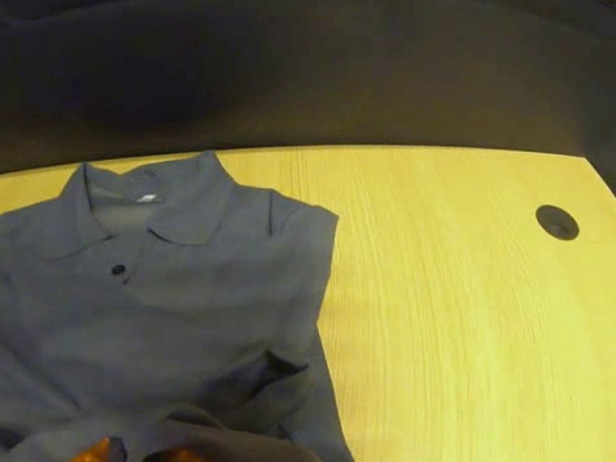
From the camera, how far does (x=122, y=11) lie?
0.302 metres

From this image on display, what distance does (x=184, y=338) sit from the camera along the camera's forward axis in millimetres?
305

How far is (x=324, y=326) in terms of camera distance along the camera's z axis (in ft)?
1.077

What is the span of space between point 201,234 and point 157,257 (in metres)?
0.052

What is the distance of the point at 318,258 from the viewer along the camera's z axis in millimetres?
361

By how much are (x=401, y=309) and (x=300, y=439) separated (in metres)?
0.148

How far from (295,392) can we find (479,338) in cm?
16.5

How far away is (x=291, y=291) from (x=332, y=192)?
0.530ft

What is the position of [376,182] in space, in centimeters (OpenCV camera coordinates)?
(8.1, -6.1, 46.9)

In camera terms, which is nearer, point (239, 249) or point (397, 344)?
point (397, 344)

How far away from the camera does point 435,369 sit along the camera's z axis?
29.7 cm

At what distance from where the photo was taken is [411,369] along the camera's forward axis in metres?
0.297

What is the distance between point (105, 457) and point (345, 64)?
1.346 ft

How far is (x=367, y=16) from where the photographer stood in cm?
34.0

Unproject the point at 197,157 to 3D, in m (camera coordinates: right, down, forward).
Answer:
(-0.124, -0.098, 0.468)

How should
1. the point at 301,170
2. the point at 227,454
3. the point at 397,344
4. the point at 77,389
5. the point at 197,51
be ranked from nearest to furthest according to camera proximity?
the point at 227,454 < the point at 77,389 < the point at 397,344 < the point at 197,51 < the point at 301,170

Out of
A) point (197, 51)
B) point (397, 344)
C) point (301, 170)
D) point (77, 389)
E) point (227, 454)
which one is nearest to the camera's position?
point (227, 454)

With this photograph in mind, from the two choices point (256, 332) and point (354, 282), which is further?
point (354, 282)

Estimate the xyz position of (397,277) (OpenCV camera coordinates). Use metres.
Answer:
(0.082, 0.043, 0.368)

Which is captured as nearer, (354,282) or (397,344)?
(397,344)

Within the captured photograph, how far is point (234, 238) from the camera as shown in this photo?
15.56 inches

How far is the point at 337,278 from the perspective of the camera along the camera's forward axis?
0.366m

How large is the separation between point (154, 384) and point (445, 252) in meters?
0.290
